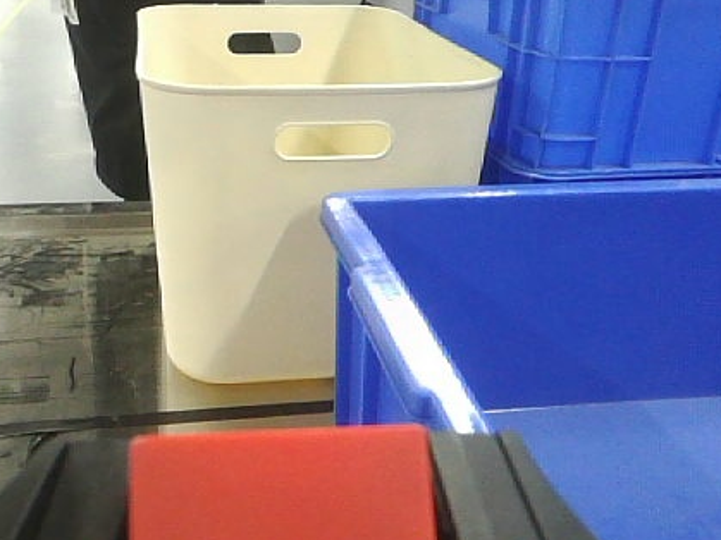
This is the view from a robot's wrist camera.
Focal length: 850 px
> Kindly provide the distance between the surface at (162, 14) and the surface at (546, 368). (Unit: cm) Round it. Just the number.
50
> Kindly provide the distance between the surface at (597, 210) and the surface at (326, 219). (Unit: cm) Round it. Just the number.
19
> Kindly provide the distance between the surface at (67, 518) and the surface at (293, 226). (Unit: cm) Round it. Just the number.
49
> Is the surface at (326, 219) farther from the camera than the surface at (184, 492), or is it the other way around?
surface at (326, 219)
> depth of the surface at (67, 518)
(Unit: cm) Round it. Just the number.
9
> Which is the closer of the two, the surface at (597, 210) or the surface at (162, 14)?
surface at (597, 210)
